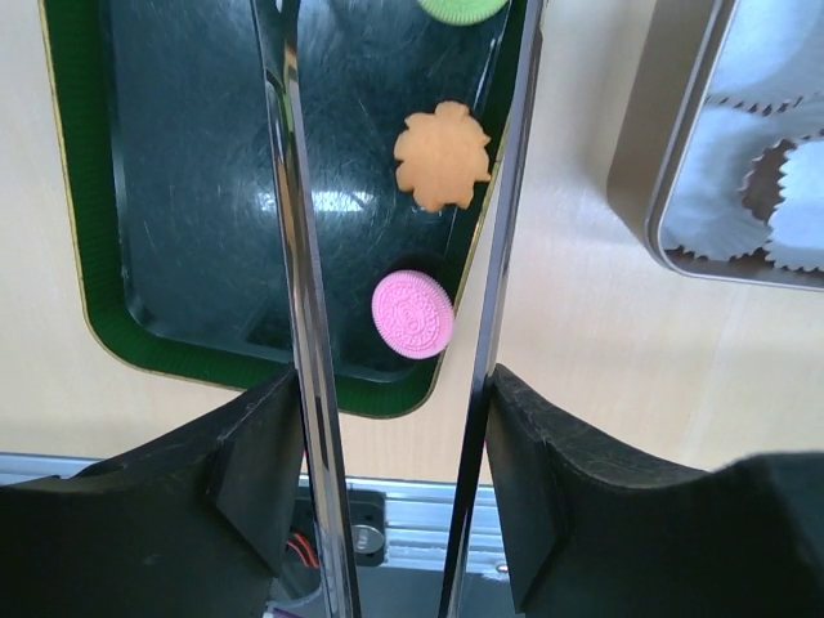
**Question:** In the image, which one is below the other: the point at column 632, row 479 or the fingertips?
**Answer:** In the image, the point at column 632, row 479 is below the fingertips.

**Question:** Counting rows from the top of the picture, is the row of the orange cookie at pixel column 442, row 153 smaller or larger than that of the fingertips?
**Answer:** The row number is smaller for the orange cookie at pixel column 442, row 153.

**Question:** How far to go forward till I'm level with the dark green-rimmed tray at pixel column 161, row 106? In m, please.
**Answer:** The dark green-rimmed tray at pixel column 161, row 106: 0.127 m.

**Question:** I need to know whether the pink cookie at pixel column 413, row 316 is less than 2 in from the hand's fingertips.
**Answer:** no

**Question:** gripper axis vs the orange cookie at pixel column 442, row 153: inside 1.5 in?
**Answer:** yes

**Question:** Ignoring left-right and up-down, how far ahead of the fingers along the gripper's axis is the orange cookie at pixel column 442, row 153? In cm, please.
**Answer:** 9.7 cm.

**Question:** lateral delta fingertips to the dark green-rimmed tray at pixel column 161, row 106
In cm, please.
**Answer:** Looks like 10.4 cm left.

